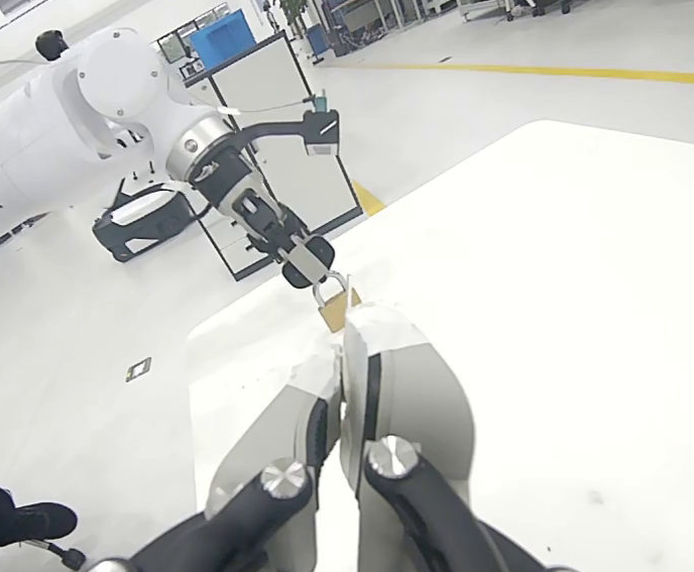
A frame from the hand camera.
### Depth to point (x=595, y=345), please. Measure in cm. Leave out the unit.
34.7

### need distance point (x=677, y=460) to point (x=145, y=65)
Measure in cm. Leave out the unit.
51.7

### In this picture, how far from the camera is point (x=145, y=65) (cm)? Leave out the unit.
46.1

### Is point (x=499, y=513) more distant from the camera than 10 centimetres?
Yes

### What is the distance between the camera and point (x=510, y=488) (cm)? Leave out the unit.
28.3

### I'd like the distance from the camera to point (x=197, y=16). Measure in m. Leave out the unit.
6.146

